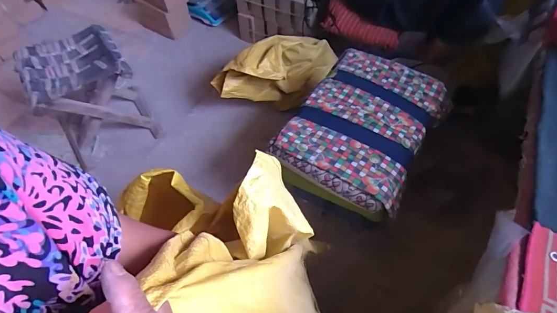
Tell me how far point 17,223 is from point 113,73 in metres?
0.86

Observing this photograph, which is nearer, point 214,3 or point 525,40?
point 525,40

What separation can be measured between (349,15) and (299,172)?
2.305ft

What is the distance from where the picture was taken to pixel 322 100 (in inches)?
32.62

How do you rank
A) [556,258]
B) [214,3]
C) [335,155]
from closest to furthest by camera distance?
1. [556,258]
2. [335,155]
3. [214,3]

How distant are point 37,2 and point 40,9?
3.2 centimetres

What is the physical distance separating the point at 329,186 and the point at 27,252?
0.55 meters

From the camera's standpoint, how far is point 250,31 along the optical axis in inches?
55.06

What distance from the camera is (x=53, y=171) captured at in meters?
0.23

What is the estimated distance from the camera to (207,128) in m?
1.20

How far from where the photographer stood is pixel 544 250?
411mm

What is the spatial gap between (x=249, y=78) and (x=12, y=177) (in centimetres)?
92.3

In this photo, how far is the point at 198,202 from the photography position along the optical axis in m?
0.55

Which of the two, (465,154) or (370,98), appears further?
(465,154)

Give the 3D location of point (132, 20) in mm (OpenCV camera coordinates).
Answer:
(-723, -673, 1626)

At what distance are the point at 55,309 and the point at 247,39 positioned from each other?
1.35 metres

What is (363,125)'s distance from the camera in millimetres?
766

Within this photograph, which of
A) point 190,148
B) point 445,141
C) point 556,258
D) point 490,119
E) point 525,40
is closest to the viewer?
point 556,258

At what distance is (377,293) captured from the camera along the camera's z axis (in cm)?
82.4

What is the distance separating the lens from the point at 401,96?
83.6 cm

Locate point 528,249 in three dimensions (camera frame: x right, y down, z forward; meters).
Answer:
(0.331, 0.123, 0.410)

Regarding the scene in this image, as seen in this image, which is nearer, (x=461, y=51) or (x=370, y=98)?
(x=370, y=98)

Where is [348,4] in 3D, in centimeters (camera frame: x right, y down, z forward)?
(24.4, -52.7, 111.1)
